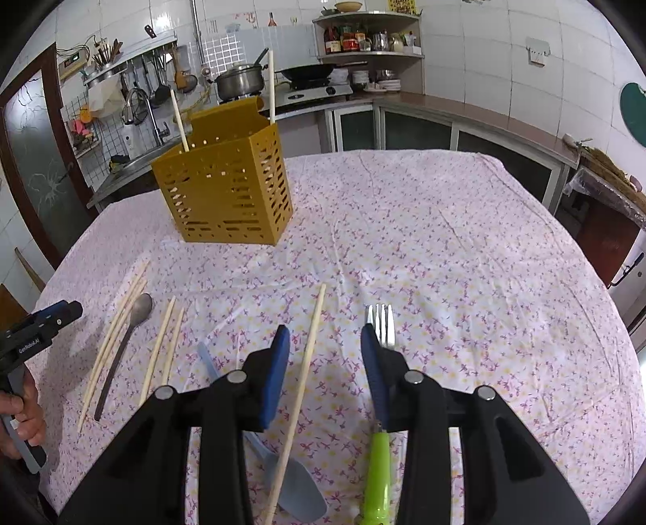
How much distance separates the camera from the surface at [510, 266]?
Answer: 8.7 inches
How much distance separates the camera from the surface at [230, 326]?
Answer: 8.5 inches
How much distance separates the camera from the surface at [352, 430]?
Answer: 5.6 inches
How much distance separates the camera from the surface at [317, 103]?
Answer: 42.8 inches
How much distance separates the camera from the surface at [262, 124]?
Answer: 10.4 inches
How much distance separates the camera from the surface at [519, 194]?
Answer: 12.5 inches
